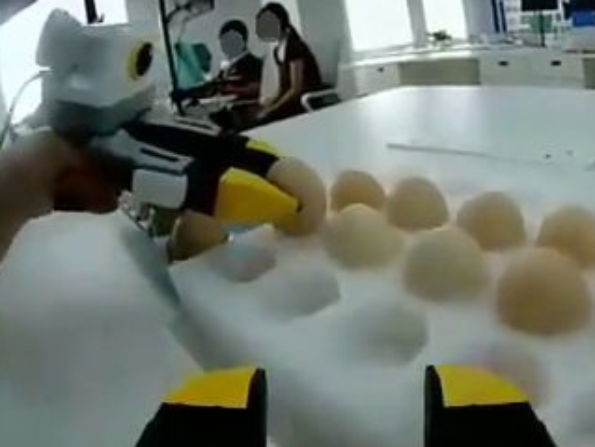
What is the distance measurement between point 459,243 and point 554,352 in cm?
6.9

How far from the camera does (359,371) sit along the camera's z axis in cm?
14.5

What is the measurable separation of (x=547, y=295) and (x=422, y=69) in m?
3.25

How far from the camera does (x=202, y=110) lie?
2190mm

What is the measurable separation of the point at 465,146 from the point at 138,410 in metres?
0.47

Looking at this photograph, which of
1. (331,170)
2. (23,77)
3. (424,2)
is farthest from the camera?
(424,2)

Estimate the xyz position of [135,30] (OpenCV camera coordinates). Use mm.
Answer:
(-107, -118, 214)

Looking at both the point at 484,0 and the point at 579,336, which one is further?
the point at 484,0

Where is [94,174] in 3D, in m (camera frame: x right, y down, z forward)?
(-0.133, -0.029, 0.230)

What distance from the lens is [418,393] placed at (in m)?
0.13

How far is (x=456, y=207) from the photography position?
241 mm

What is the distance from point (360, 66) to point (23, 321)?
11.546 feet

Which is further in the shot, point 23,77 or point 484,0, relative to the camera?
point 484,0

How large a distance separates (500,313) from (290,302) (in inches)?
3.97

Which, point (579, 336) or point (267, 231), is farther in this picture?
point (267, 231)

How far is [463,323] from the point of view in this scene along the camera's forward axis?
0.15 m

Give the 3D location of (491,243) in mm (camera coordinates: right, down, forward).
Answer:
(101, 12, 190)

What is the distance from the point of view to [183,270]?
246mm

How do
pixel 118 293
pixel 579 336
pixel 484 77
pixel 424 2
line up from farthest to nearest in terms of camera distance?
pixel 424 2
pixel 484 77
pixel 118 293
pixel 579 336

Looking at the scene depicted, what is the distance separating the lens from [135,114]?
0.25 meters

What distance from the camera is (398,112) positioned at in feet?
2.60

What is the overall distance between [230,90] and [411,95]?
1.69m

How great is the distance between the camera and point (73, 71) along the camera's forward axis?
200 millimetres
